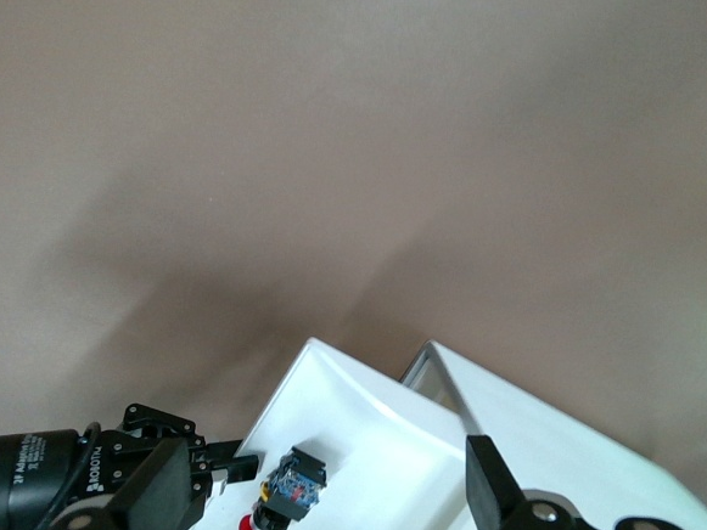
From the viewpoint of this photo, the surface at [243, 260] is 48.4 centimeters away.
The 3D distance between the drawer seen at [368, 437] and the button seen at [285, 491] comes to 7.8 centimeters.
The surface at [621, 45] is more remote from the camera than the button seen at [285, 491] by 9.2 centimeters.
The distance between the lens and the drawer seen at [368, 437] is 38.8 centimeters.
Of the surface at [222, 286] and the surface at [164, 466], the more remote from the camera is the surface at [222, 286].
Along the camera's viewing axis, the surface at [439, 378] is 45.2 centimeters out.
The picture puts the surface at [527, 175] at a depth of 47.5 centimeters.
